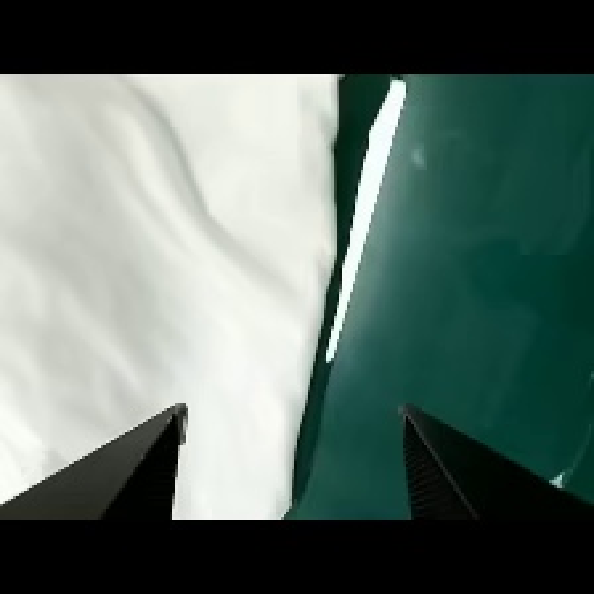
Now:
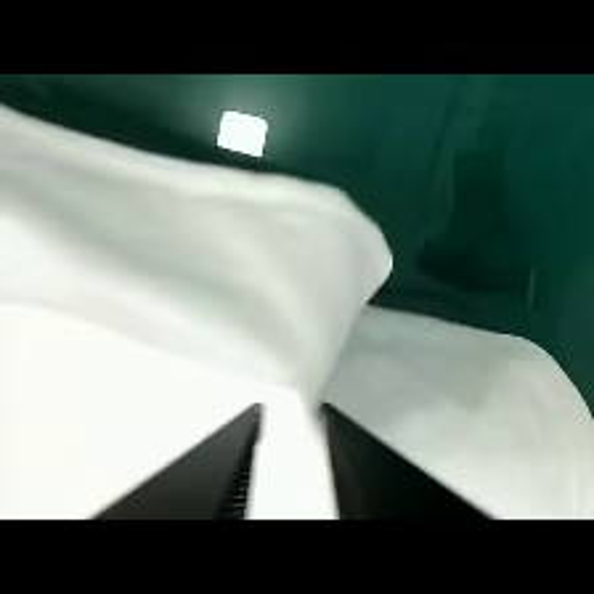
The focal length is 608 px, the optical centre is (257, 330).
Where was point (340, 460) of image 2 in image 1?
on the gripper
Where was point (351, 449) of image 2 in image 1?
on the gripper
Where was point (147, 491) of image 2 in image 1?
on the gripper
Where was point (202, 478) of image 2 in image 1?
on the gripper
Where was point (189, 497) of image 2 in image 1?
on the gripper
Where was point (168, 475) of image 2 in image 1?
on the gripper
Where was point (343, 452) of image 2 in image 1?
on the gripper
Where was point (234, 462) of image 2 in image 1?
on the gripper
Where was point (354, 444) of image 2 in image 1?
on the gripper
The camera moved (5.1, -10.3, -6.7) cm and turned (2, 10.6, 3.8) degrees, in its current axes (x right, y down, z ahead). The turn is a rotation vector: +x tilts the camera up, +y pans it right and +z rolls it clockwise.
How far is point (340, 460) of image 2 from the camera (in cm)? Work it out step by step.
Same point in image 1: it moves with the camera, so can't triangulate
Estimated depth: about 13.6 cm
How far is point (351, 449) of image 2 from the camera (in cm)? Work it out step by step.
Same point in image 1: it moves with the camera, so can't triangulate
Estimated depth: about 13.3 cm
